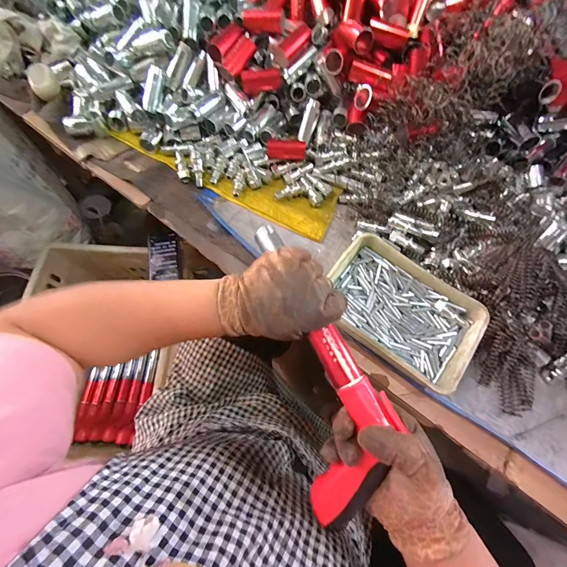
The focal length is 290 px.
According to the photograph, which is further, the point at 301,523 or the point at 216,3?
the point at 216,3

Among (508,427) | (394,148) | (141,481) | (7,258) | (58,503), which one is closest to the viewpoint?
(58,503)

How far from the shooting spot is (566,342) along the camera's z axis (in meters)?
0.38

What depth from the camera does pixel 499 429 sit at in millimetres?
371

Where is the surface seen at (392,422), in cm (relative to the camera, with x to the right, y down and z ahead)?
(9.4, 12.0, 25.5)

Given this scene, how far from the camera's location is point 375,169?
18.95 inches

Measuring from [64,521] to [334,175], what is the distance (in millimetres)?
482

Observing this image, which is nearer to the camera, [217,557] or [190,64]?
[217,557]

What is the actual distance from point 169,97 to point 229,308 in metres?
0.42

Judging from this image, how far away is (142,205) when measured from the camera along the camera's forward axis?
473 mm

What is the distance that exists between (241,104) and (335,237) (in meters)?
0.26

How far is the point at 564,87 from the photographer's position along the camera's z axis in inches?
16.64

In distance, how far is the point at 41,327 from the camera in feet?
0.91

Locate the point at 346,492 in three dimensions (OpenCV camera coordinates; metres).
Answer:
(0.055, 0.183, 0.258)

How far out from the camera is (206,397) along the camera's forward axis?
1.619 ft

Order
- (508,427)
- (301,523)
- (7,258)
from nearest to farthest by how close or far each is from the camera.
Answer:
(301,523), (508,427), (7,258)

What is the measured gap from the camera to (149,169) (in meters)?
0.48

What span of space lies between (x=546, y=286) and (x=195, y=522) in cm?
47.4

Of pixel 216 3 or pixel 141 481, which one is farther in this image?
pixel 216 3

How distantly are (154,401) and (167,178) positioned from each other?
0.37 m

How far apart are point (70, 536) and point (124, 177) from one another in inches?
18.27

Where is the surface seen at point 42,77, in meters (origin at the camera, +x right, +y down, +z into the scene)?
(-0.415, -0.355, 0.509)

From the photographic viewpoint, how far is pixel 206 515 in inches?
8.60
